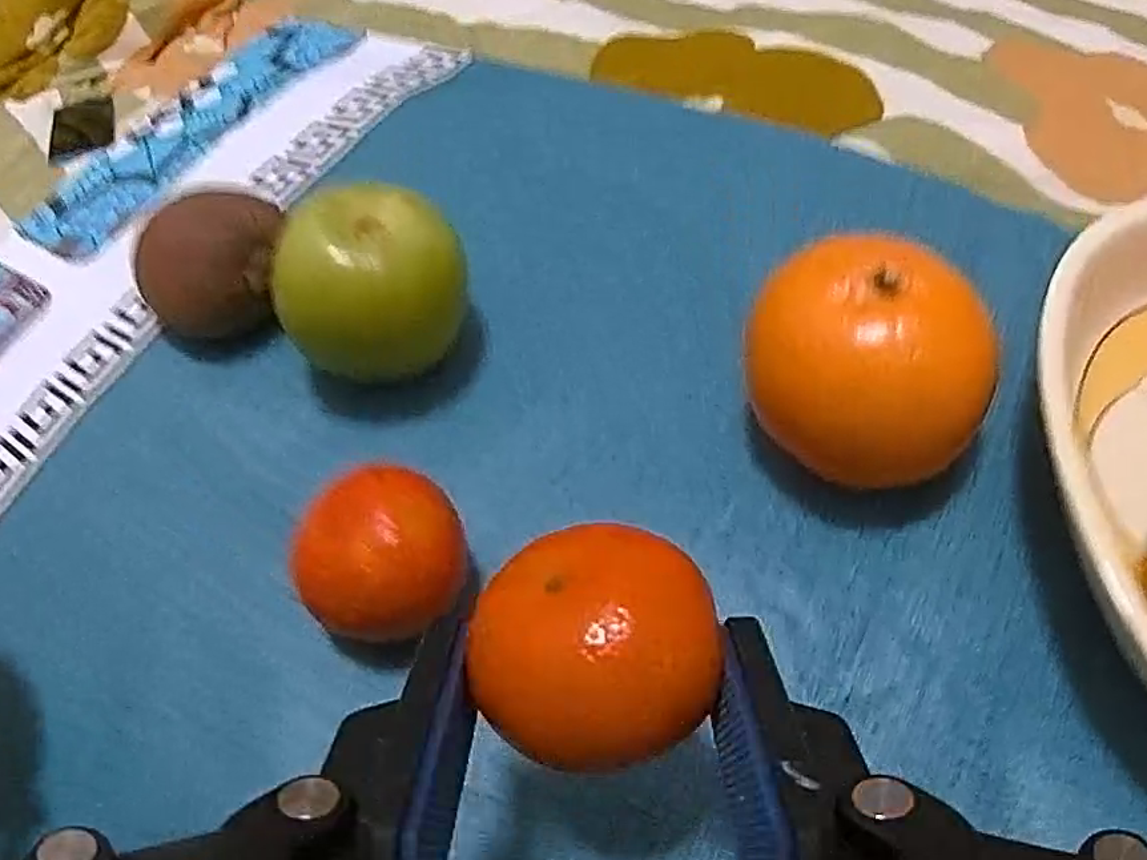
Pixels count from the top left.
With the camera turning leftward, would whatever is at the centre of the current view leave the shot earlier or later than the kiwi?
earlier
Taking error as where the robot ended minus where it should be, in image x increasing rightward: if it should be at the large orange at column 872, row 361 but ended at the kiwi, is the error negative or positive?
negative
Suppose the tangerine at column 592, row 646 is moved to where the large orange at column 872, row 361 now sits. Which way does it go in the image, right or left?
right
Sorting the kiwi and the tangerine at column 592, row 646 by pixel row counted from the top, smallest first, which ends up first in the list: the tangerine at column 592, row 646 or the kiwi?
the kiwi
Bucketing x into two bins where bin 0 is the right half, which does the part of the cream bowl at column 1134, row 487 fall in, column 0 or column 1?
column 0
